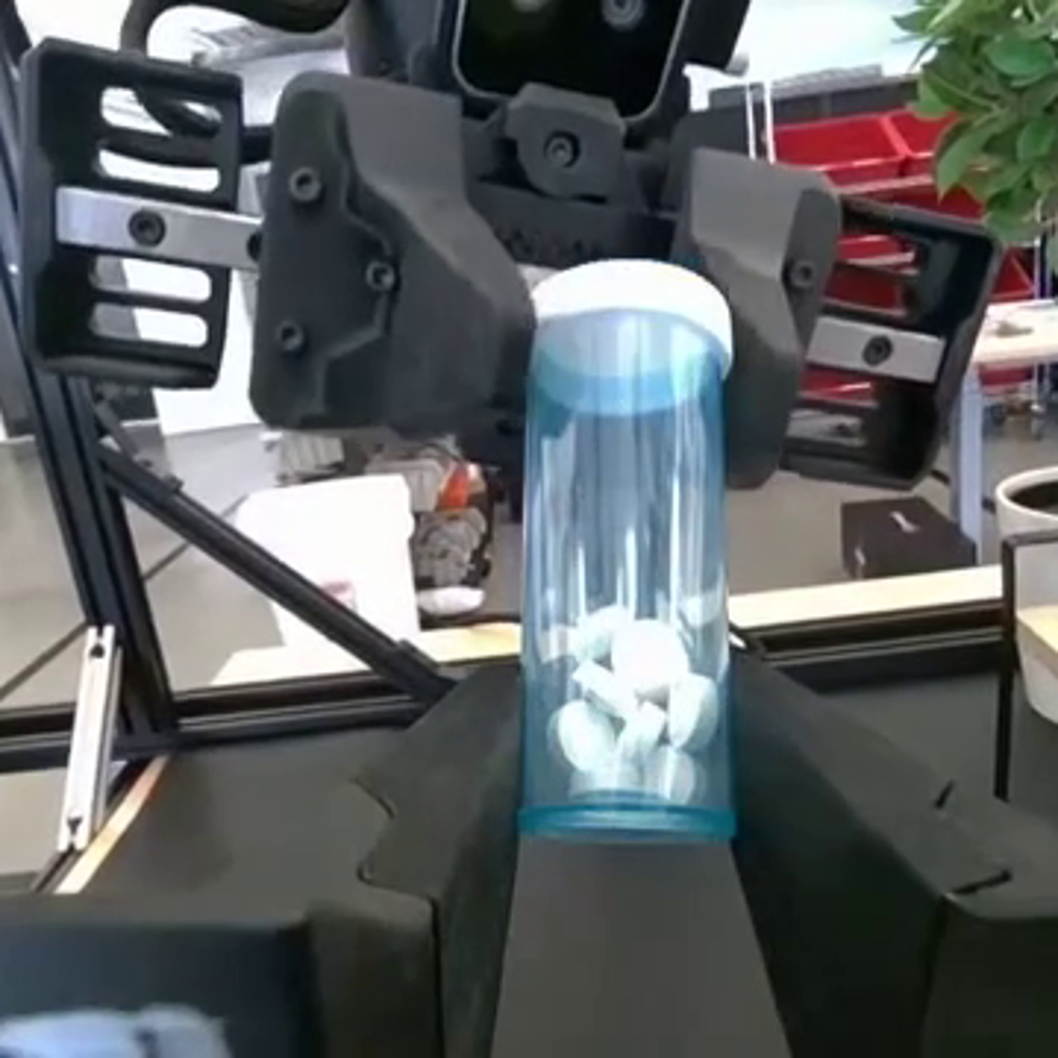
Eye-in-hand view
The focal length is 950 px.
> What gripper opening do I need for the bottle at (630, 354) (millimeters)? A rough figure will do. Number only.
22
> Can u tell how long the bottle at (630, 354) is
Measure in millimeters. A rough figure will do. Number only.
65
> Where along the depth axis is the bottle at (630, 354), counting from the camera (millimeters)? A rough figure will do. Number only.
110
